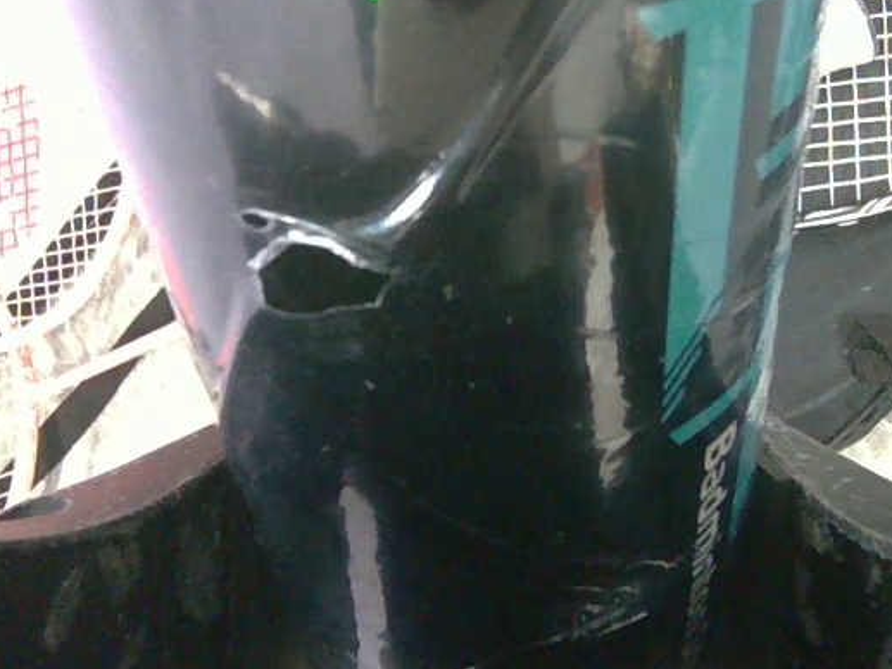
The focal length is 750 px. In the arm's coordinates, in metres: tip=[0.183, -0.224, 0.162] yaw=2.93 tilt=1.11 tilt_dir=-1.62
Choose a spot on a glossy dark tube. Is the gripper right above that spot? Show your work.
Glossy dark tube: pixel (452, 71)
Spot straight below the gripper: (524, 374)
Offset right in the image ≈ 0.032 m (measured in the arm's xy plane; from this camera angle, the point appears left of the landing spot)
Offset up in the image ≈ 0.011 m
Image right, in the arm's axes = (cos(yaw), sin(yaw)) = (cos(2.93), sin(2.93)) = (-0.978, 0.210)
Image up, in the arm's axes = (-sin(yaw), cos(yaw)) = (-0.210, -0.978)
Move = offset right * image right + offset up * image up = 0.032 * (-0.978, 0.210) + 0.011 * (-0.210, -0.978) = (-0.034, -0.004) m
New position = tip + move = (0.183, -0.224) + (-0.034, -0.004) = (0.149, -0.228) m
Length of the move = sqrt((-0.034)^2 + (-0.004)^2) = 0.034 m
Lined up (within 0.02 m)? 0.034 >= 0.02, so no
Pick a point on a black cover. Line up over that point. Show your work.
Black cover: pixel (884, 275)
Spot straight below the gripper: (524, 374)
Offset right in the image ≈ 0.081 m
Offset up in the image ≈ 0.043 m
Image right, in the arm's axes = (cos(yaw), sin(yaw)) = (cos(2.93), sin(2.93)) = (-0.978, 0.210)
Image up, in the arm's axes = (-sin(yaw), cos(yaw)) = (-0.210, -0.978)
Move = offset right * image right + offset up * image up = 0.081 * (-0.978, 0.210) + 0.043 * (-0.210, -0.978) = (-0.088, -0.025) m
New position = tip + move = (0.183, -0.224) + (-0.088, -0.025) = (0.095, -0.249) m
Length of the move = sqrt((-0.088)^2 + (-0.025)^2) = 0.091 m
Lined up to begin with (within 0.02 m)? 0.091 >= 0.02, so no
